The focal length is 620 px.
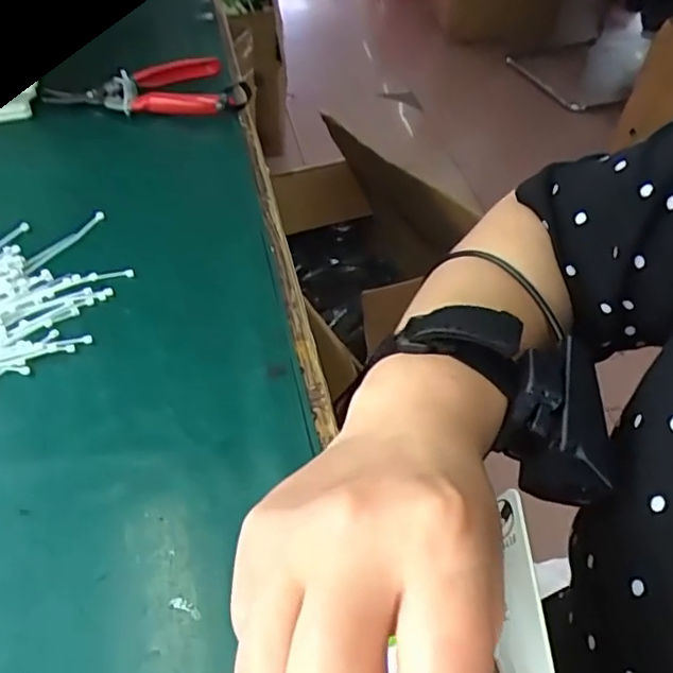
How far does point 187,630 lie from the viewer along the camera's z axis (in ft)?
0.865

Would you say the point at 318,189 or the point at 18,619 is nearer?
the point at 18,619

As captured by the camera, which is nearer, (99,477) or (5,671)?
(5,671)

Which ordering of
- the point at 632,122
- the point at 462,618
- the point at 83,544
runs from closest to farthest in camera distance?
the point at 462,618 < the point at 83,544 < the point at 632,122

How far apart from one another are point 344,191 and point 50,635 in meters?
1.215

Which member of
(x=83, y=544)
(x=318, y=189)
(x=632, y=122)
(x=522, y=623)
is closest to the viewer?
(x=522, y=623)

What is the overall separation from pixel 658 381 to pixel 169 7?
25.64 inches

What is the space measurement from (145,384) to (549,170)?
9.94 inches

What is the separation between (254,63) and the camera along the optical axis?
147.0 cm

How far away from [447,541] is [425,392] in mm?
84

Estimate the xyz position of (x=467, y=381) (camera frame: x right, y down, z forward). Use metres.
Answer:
(0.050, 0.017, 0.237)

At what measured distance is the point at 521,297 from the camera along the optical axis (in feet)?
0.988

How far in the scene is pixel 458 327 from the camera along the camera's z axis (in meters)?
0.243

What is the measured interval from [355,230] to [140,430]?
1.077 metres

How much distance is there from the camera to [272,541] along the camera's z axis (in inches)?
6.55

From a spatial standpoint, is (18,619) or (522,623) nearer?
(522,623)

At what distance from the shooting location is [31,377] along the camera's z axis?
1.140ft

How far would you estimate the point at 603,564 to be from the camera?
0.782 feet

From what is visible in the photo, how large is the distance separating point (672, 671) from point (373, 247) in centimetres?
122.0

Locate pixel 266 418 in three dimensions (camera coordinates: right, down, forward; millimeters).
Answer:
(-38, 45, 338)

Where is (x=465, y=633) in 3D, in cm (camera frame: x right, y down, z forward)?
(2.8, 6.5, 13.7)

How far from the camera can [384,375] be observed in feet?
0.803

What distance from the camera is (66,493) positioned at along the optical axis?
306 millimetres
